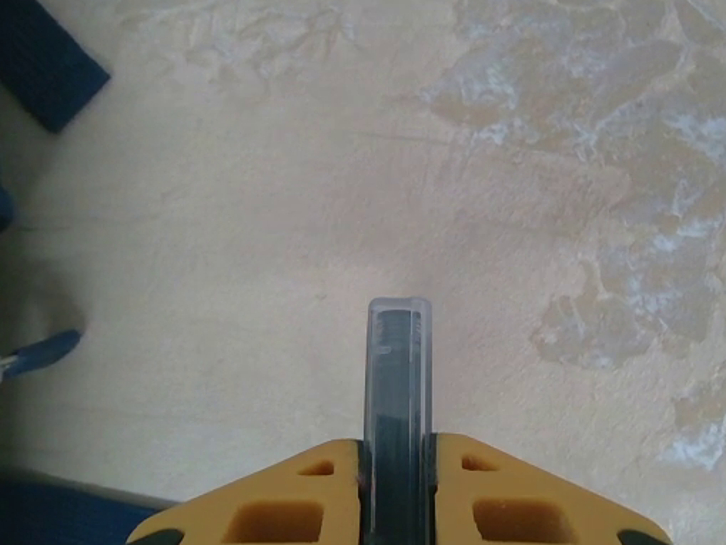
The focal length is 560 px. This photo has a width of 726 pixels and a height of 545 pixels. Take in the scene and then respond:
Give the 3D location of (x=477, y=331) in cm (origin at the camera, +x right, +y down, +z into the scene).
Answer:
(3.7, 1.9, 17.7)

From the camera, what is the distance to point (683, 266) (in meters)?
0.174

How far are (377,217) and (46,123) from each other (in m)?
0.109

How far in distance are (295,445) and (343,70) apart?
121 millimetres

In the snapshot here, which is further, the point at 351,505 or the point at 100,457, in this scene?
the point at 100,457

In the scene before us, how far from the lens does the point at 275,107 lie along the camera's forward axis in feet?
0.587

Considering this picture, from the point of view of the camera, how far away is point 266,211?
18.0cm

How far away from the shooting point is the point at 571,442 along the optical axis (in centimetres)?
17.7

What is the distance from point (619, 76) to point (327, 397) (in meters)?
0.140

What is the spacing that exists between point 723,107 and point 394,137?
109 mm

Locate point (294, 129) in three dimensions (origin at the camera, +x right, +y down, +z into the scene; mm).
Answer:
(-22, -46, 179)

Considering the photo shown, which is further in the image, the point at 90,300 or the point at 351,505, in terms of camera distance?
the point at 90,300

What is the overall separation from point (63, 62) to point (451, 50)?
122mm

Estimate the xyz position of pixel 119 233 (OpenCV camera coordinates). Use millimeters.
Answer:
(-77, -12, 182)

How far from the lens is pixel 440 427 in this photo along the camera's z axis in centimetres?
17.8

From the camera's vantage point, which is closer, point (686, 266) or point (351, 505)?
point (351, 505)

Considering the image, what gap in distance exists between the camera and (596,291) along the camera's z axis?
176mm

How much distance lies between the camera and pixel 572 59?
6.87 inches

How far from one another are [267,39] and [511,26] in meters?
0.078

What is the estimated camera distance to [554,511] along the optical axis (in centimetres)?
6.7

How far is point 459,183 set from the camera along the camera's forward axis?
0.177m
